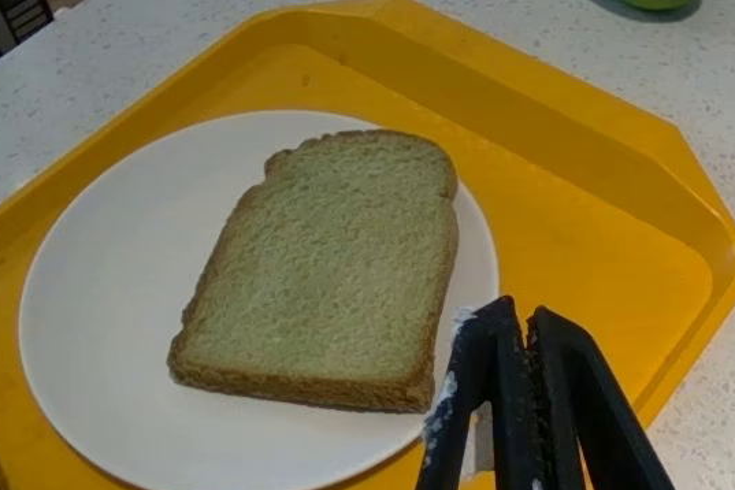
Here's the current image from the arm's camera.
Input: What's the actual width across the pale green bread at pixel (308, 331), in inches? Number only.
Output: 3.9
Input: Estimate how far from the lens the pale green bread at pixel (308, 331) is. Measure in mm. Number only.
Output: 351
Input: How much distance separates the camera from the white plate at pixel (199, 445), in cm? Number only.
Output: 34.7
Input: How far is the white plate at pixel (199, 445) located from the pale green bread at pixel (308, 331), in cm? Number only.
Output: 6.1
